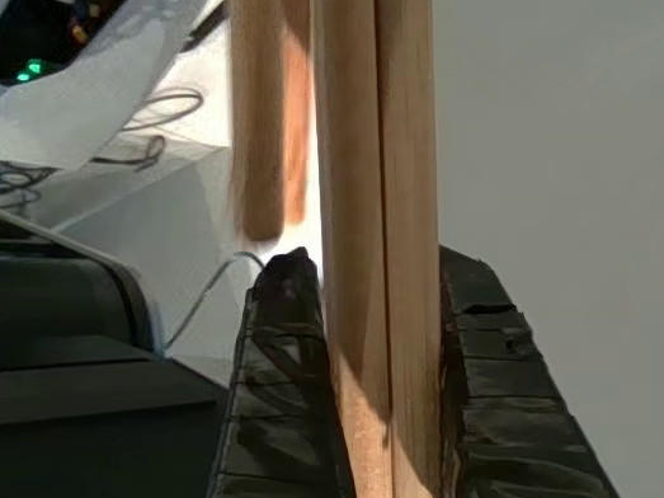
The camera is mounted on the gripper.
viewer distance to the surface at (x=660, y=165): 35 inches
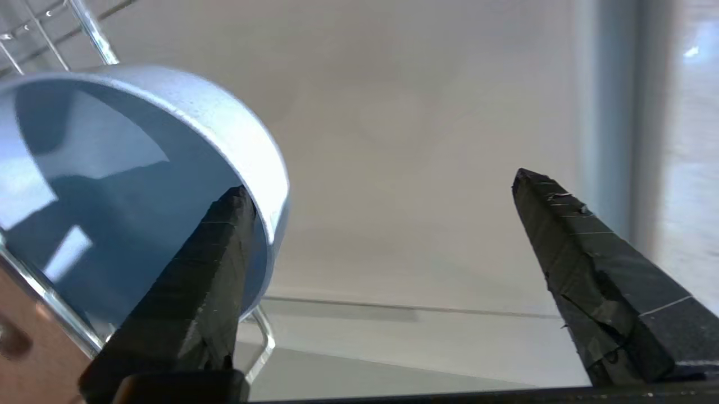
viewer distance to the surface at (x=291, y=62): 10 inches
